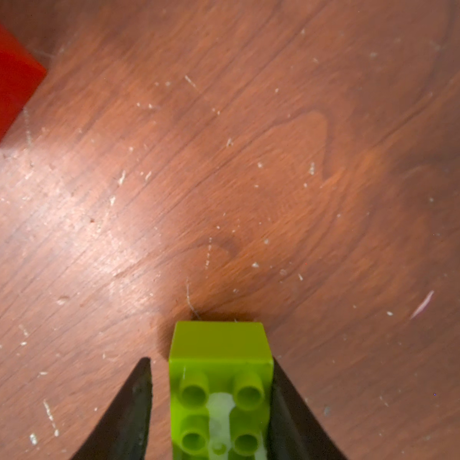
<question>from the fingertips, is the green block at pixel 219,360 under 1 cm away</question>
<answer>No.</answer>
